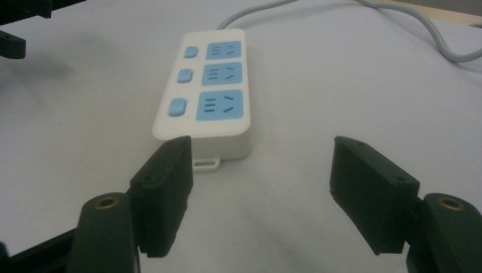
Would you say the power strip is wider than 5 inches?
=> no
